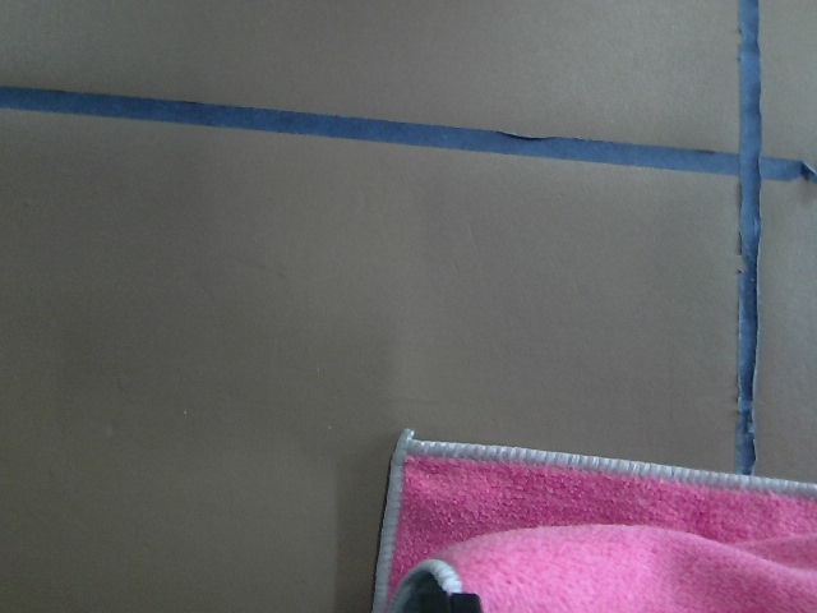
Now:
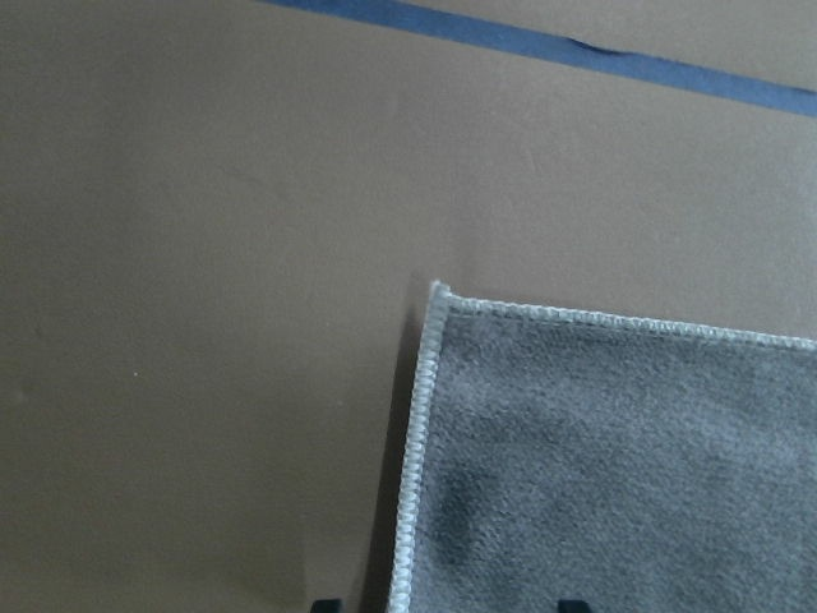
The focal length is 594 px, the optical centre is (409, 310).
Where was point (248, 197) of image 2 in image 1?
[257, 279]
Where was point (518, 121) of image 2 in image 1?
[460, 203]
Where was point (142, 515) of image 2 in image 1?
[195, 510]
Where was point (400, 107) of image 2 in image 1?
[367, 201]
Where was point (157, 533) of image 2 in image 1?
[205, 523]
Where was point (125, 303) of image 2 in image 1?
[176, 362]
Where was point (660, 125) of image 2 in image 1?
[577, 195]
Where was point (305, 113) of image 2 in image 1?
[296, 212]
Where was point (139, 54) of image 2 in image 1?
[176, 180]
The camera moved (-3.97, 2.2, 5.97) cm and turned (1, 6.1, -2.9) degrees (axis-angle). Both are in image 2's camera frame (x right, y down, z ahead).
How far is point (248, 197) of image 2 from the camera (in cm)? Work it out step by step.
In image 1: (257, 279)
Lens distortion: small
With the camera's turn undone = (257, 279) rotated by (-1, -6.1, 2.9) degrees = (189, 279)
Parallax in y = 279 - 197 = 82 px
Pixels from centre = 279 - 310 = -31 px
Depth = (focal length × move down - pixels from centre × move ahead) / parallax = (594 × 2.2 - (-31) × 5.97) / 82 = (1306.8 - (-185.07)) / 82 = 1491.87 / 82 = 18.2 cm
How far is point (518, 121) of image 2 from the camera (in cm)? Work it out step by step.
In image 1: (460, 203)
Lens distortion: small
With the camera's turn undone = (460, 203) rotated by (-1, -6.1, 2.9) degrees = (402, 215)
Parallax in x = 402 - 518 = -116 px
Pixels from centre = 402 - 409 = -7 px
Depth = (focal length × move right - pixels from centre × move ahead) / parallax = (594 × (-3.97) - (-7) × 5.97) / (-116) = (-2358.18 - (-41.79)) / (-116) = -2316.39 / (-116) = 20.0 cm
